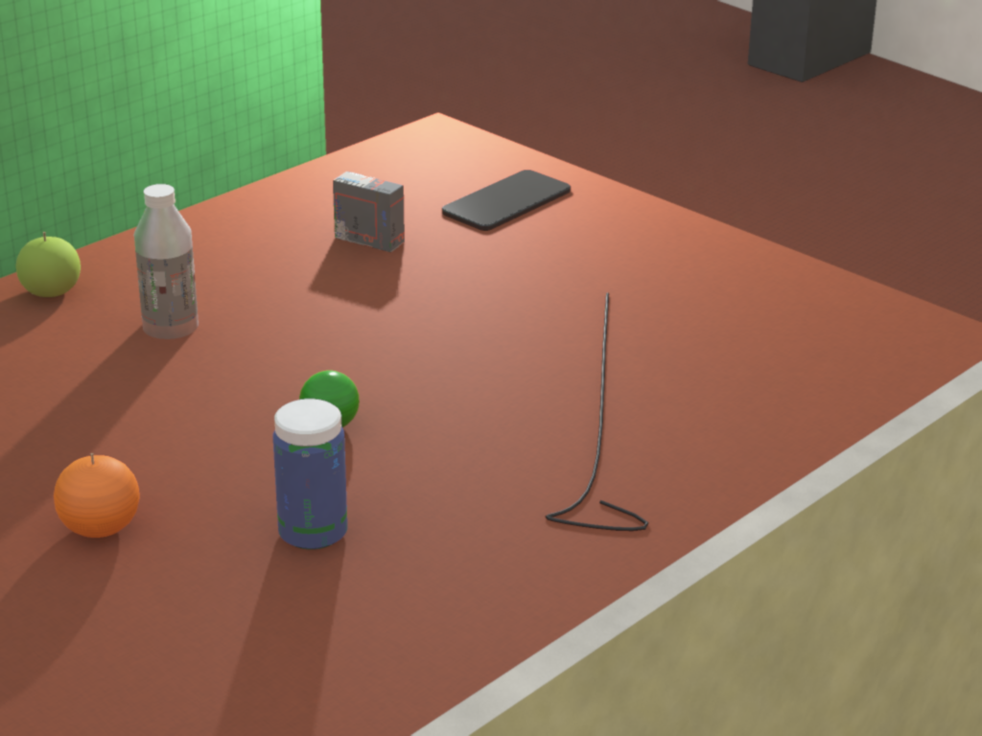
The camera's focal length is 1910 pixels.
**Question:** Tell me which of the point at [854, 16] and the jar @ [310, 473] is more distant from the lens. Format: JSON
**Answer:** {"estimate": "point at [854, 16]"}

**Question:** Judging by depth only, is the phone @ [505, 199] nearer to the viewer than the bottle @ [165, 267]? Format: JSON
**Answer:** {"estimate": false}

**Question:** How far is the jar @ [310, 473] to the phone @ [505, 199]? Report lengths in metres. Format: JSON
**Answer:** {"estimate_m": 0.73}

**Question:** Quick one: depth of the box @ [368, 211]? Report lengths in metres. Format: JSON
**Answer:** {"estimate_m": 2.14}

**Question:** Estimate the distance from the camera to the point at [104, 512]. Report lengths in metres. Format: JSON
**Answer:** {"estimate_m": 1.62}

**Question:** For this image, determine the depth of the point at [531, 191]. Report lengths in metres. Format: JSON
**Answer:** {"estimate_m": 2.28}

